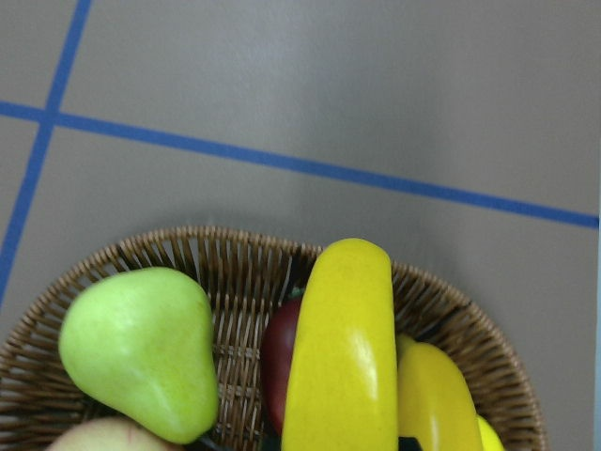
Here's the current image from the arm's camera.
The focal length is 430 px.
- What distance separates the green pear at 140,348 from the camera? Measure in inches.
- 8.1 inches
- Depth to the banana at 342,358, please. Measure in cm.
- 15.1 centimetres
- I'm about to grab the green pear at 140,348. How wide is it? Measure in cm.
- 7.3 centimetres
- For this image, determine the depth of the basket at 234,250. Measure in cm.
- 25.5 centimetres
